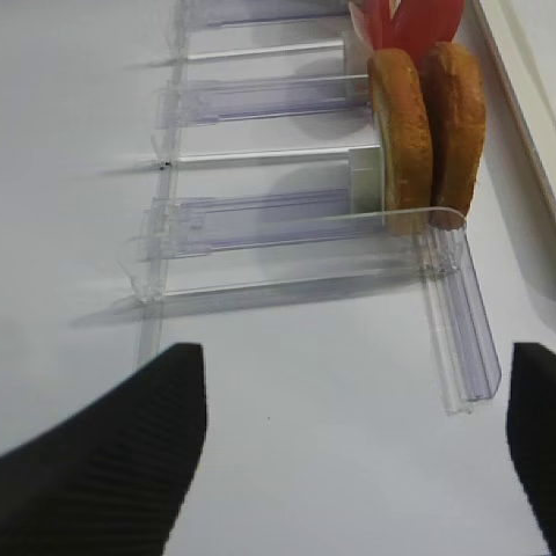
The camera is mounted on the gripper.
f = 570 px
Q1. how far forward must the claw go to be level with the pale-faced bun halves at pixel (460, 130)
(A) 0.16 meters (B) 0.28 meters
A1. A

Q2. For alignment with the pale-faced bun halves at pixel (460, 130), is a left correction of the hand required?
(A) Yes (B) No
A2. B

Q3. Up or down, and how much, to bring the fingers in line with the pale-faced bun halves at pixel (460, 130) in the wrist camera picture?
(A) 0.03 meters down (B) 0.03 meters up
A3. B

